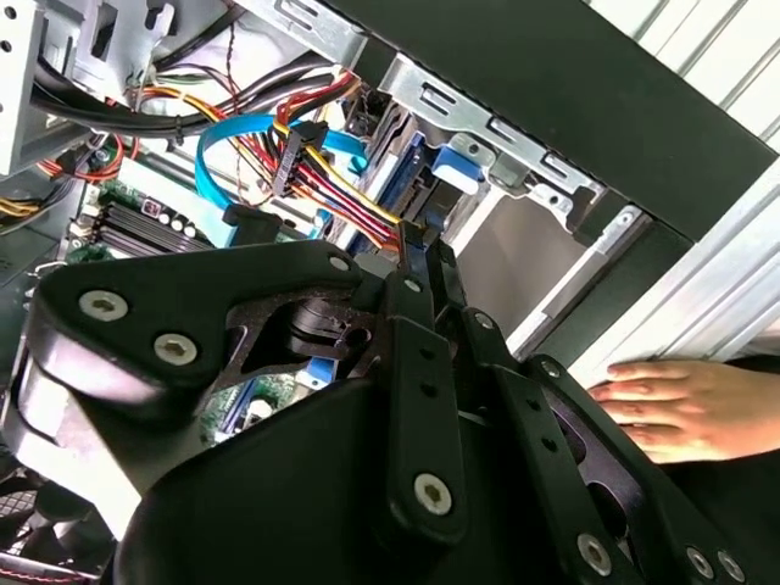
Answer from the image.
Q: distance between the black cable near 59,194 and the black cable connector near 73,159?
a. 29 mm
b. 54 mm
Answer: b.
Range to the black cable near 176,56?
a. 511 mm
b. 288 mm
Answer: b.
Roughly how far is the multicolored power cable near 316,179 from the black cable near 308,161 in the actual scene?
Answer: 6 mm.
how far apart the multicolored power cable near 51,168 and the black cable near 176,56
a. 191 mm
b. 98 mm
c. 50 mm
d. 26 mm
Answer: b.
